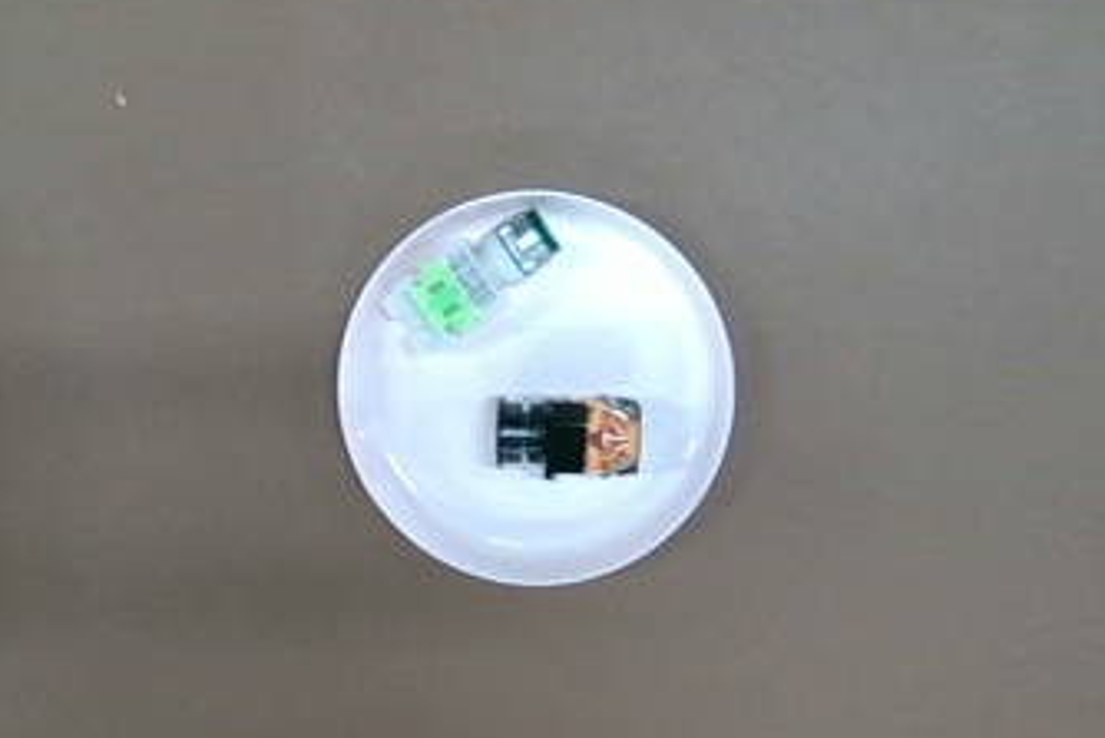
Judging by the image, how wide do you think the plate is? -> about 185 mm
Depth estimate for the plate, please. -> about 602 mm
